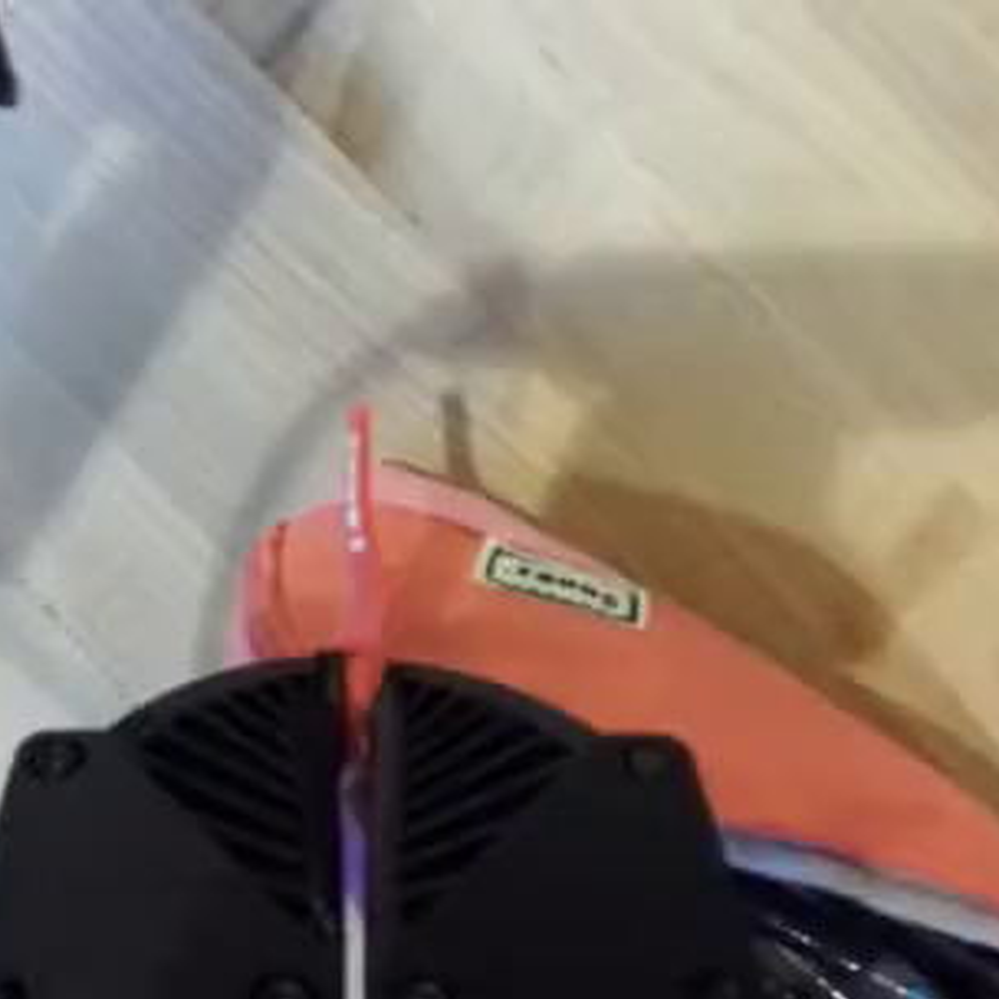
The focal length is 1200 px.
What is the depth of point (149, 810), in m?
0.152
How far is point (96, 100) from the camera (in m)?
0.293
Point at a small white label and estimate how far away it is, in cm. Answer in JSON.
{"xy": [520, 573], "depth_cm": 23.1}
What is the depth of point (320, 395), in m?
0.298
